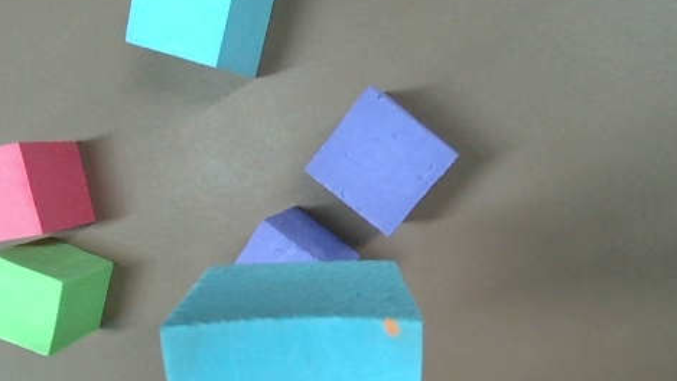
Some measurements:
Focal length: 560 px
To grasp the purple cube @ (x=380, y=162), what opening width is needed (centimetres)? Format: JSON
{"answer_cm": 6.0}
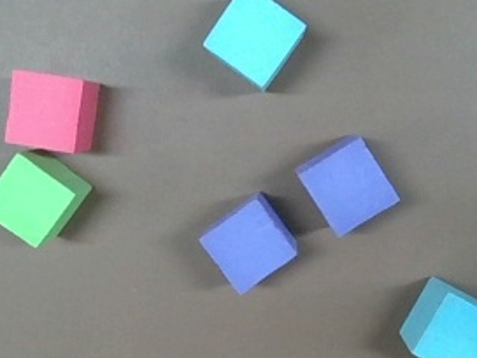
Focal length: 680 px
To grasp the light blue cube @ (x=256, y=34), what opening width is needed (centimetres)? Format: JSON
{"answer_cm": 6.1}
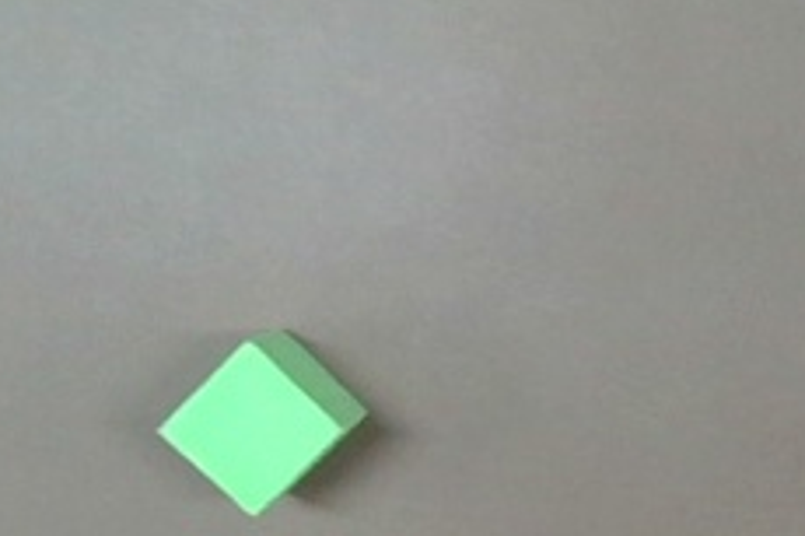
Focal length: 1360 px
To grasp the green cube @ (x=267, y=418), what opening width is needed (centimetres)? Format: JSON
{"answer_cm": 7.2}
